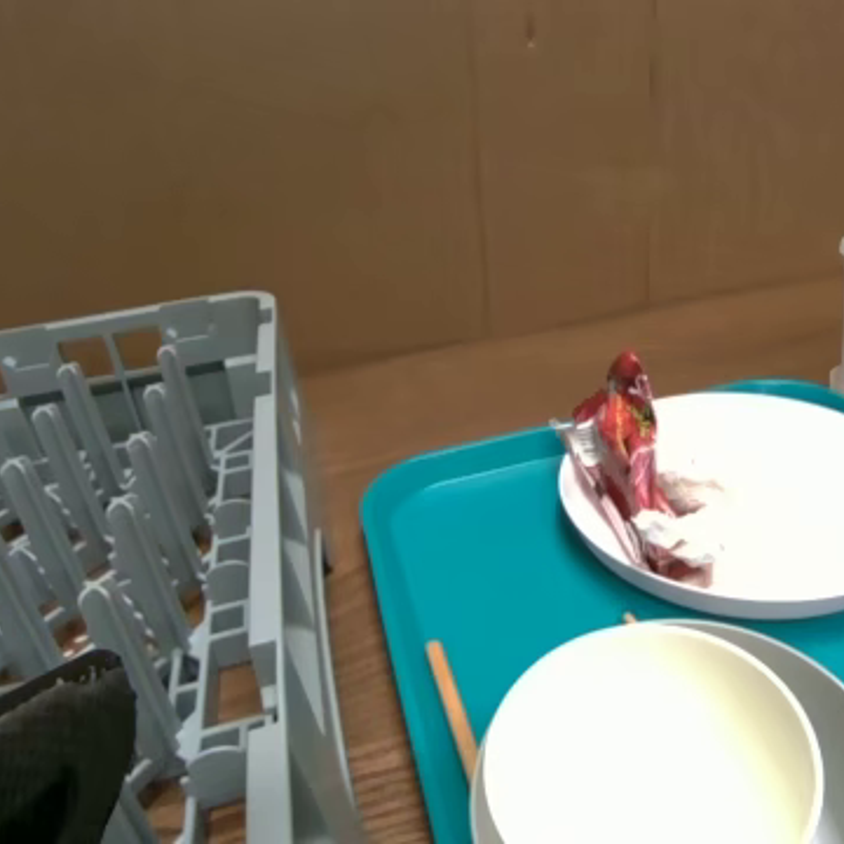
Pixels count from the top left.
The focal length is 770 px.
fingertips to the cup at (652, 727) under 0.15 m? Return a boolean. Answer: True
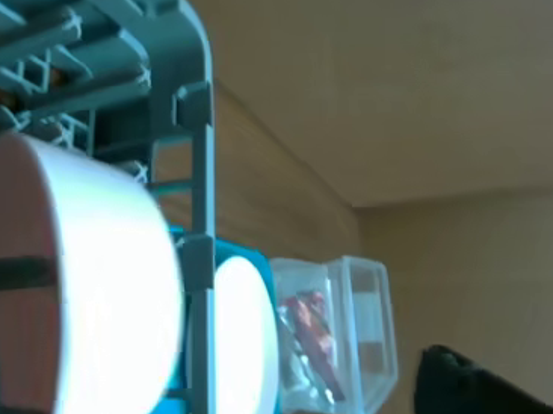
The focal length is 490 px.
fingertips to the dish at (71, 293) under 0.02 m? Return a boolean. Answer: False
